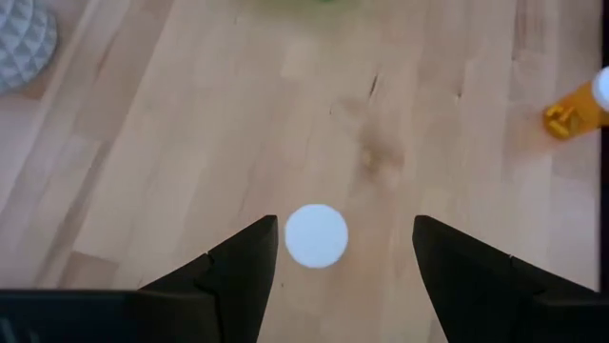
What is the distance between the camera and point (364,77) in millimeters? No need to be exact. 320 mm
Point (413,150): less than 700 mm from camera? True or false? true
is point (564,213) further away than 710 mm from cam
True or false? false
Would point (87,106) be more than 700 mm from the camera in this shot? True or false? false
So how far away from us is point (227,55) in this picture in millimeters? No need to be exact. 324 mm
